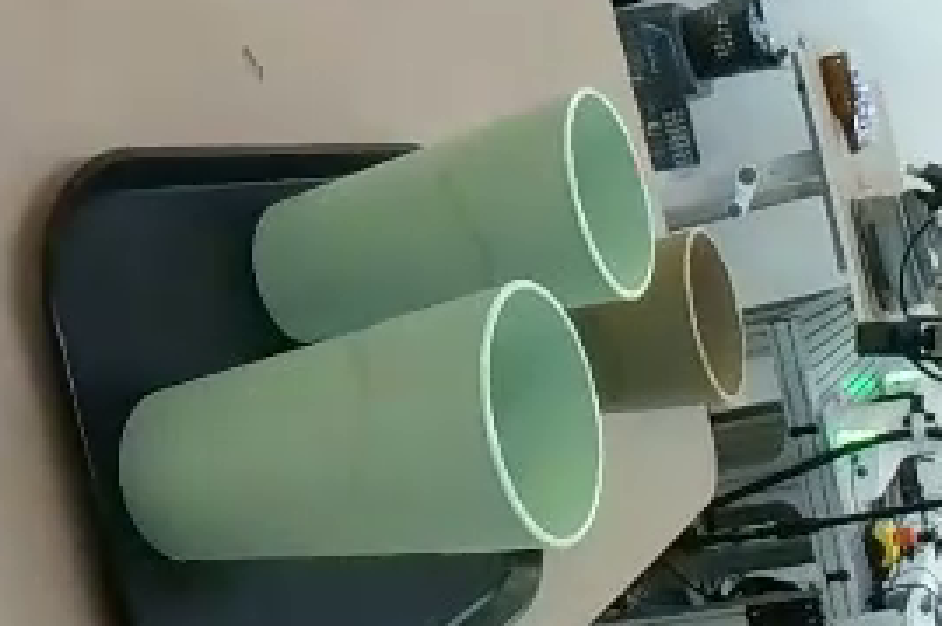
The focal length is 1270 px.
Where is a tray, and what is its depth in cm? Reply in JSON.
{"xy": [159, 239], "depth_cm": 47.3}
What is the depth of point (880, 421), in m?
2.475
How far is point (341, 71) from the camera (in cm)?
61.7
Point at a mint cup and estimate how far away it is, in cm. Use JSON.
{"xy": [365, 431], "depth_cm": 38.7}
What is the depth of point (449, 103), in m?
0.717
